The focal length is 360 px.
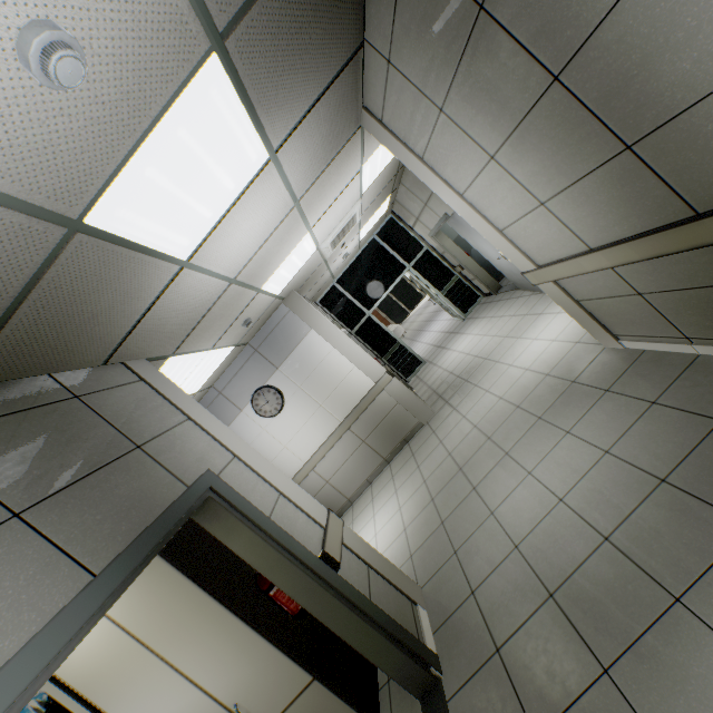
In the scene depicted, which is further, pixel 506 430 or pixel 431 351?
pixel 431 351

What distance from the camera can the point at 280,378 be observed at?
6293mm

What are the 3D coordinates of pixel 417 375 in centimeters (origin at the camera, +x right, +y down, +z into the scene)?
(159, 51, 934)

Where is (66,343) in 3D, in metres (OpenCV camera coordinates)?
(-1.72, -0.08, 2.12)

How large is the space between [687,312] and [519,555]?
207cm

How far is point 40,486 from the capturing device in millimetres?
1607

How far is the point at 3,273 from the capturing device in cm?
146

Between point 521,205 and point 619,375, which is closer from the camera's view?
point 521,205

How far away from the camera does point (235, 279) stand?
3613mm

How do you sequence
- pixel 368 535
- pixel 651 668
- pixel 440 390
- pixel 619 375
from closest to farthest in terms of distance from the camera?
1. pixel 651 668
2. pixel 619 375
3. pixel 368 535
4. pixel 440 390

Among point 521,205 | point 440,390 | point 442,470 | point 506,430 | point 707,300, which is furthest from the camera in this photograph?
point 440,390

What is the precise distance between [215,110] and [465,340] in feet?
23.1

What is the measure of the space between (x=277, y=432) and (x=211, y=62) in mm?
5551

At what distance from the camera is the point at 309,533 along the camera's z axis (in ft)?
9.21

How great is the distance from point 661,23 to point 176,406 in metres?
3.43

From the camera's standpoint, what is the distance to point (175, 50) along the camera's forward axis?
1.39 m

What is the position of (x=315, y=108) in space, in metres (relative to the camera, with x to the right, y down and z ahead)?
(-0.29, -1.77, 2.55)

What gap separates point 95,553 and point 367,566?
6.97 feet

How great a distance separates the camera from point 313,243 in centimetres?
510

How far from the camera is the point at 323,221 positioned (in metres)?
4.72

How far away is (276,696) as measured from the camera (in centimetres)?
255

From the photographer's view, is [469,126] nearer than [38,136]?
No

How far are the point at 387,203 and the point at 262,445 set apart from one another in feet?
18.4
